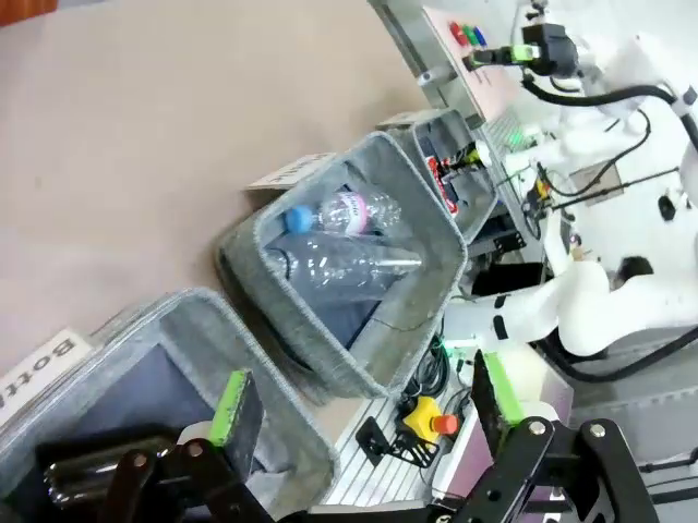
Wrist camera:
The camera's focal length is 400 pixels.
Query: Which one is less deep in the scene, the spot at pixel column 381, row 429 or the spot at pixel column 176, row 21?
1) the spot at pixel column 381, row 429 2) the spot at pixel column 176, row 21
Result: 2
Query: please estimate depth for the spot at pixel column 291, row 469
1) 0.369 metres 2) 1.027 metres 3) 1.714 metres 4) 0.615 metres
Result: 1
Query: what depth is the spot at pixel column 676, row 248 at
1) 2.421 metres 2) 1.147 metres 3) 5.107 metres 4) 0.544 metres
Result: 1
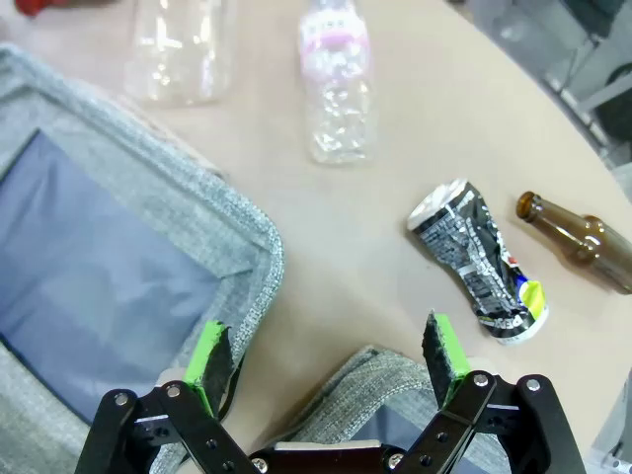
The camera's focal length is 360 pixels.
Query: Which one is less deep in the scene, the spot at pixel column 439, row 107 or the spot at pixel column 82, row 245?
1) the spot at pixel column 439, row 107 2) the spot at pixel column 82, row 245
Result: 2
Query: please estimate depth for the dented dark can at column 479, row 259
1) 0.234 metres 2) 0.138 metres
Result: 1
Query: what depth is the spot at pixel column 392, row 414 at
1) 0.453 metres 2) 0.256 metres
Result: 2
